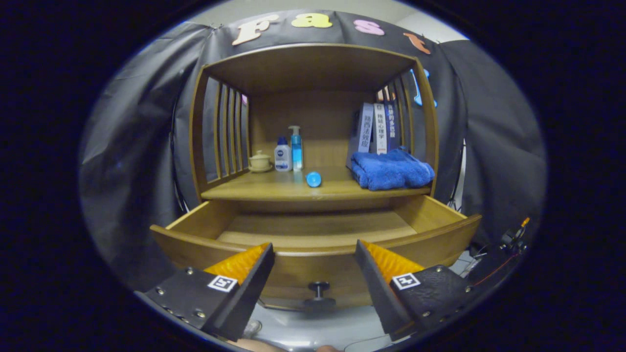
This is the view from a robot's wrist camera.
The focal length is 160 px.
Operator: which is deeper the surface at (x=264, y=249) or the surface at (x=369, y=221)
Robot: the surface at (x=369, y=221)
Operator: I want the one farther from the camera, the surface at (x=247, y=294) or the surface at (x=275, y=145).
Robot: the surface at (x=275, y=145)
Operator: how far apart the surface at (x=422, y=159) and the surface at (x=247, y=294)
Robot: about 33.7 inches
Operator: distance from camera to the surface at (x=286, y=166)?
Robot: about 22.4 inches
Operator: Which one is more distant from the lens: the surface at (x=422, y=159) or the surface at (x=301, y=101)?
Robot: the surface at (x=422, y=159)
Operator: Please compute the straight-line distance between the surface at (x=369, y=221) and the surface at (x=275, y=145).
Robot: about 19.3 inches
